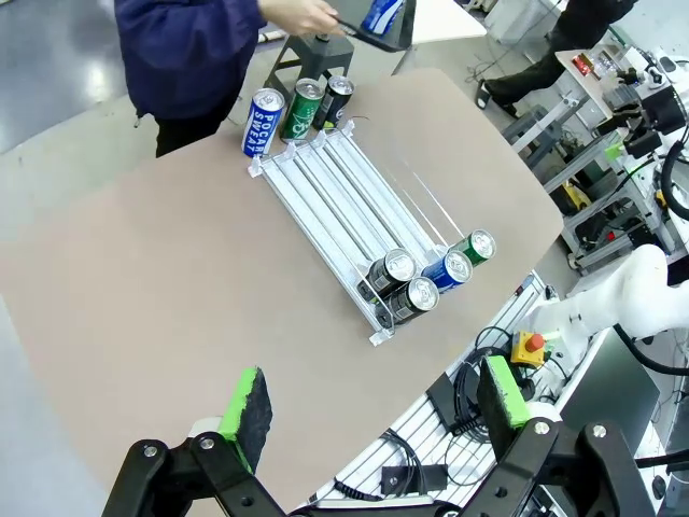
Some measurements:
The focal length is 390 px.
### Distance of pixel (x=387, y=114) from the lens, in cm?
85.8

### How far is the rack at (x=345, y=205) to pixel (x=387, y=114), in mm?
298

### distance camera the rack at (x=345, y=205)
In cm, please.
70.8

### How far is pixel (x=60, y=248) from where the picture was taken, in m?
0.497

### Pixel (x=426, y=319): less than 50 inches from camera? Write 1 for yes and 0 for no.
1

